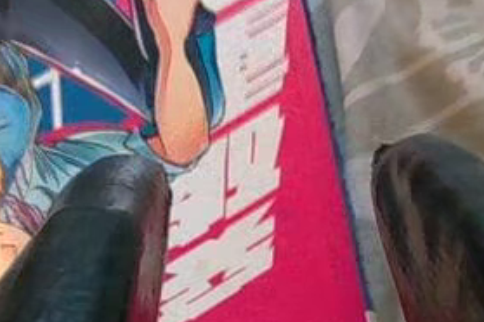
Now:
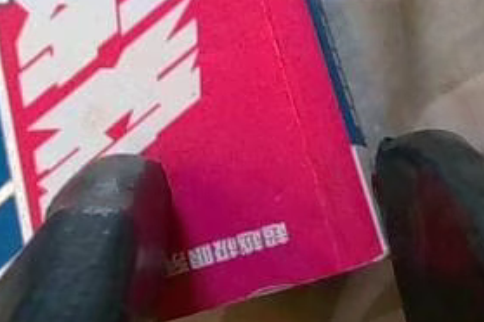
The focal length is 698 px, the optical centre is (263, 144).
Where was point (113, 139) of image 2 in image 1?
[212, 285]
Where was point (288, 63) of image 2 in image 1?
[328, 256]
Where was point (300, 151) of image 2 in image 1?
[328, 314]
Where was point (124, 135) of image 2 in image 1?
[219, 284]
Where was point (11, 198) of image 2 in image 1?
out of view
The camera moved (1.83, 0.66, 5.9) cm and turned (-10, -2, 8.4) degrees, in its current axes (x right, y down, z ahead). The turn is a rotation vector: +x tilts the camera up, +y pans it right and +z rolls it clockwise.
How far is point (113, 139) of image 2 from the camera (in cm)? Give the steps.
Same point in image 1: (212, 285)
Lens distortion: small
Without the rotation = (212, 285) rotated by (10, 2, -8.4) degrees = (249, 166)
Disparity in x = 249 - 113 = 136 px
Pixels from centre = 249 - 263 = -14 px
Depth = (focal length * move right - pixels from centre * move ahead) / disparity = (698 * 1.83 - (-14) * 5.9) / 136 = (1277.34 - (-82.6)) / 136 = 1359.94 / 136 = 10.0 cm
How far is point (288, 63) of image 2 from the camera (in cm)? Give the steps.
Same point in image 1: (328, 256)
Lens distortion: small
Without the rotation = (328, 256) rotated by (10, 2, -8.4) degrees = (358, 121)
Disparity in x = 358 - 288 = 70 px
Pixels from centre = 358 - 263 = 95 px
Depth = (focal length * move right - pixels from centre * move ahead) / disparity = (698 * 1.83 - 95 * 5.9) / 70 = (1277.34 - 560.5) / 70 = 716.84 / 70 = 10.2 cm
